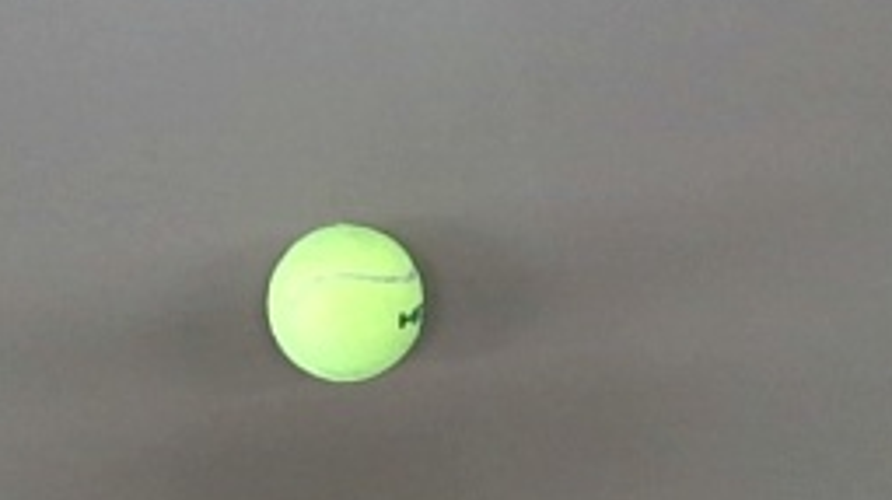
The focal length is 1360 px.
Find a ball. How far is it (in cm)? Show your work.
Position in the image: (348, 302)
Edge pixels: (267, 304), (425, 304)
Span in the image = 425 - 267 = 158 px
True span ≈ 6.5 cm
Depth = focal length * true span / span in the image = 1360 * 6.5 / 158 = 55.9 cm
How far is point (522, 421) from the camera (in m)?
0.615
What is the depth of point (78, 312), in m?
0.607
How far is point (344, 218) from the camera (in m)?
0.605
